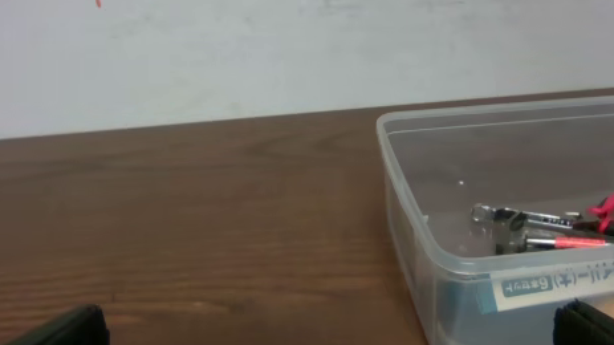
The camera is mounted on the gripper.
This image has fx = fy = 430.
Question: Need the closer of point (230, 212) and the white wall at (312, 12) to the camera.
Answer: point (230, 212)

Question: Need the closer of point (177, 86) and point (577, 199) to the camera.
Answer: point (577, 199)

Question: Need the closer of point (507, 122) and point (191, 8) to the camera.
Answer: point (507, 122)

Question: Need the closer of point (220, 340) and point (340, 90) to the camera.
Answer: point (220, 340)

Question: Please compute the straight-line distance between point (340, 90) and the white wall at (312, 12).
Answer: 113 mm

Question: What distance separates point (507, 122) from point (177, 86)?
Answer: 424 mm

